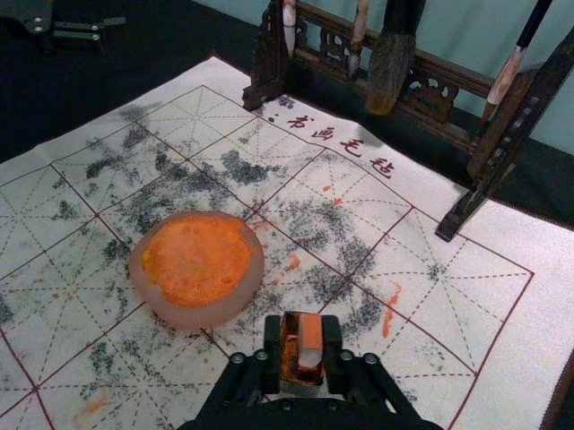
The camera sees the orange-ended block seen at (309,339) at a depth of 14.6 cm.
The orange-ended block seen at (309,339) is roughly 1.0 cm across.
A gripper closing on the round dish seen at (186,318) needs an opening of about 9.0 cm.
The direct distance between the orange-ended block seen at (309,339) and the round dish seen at (186,318) works out to 11.9 cm.
The maximum extent of the orange-ended block seen at (309,339) is roughly 2.3 cm.
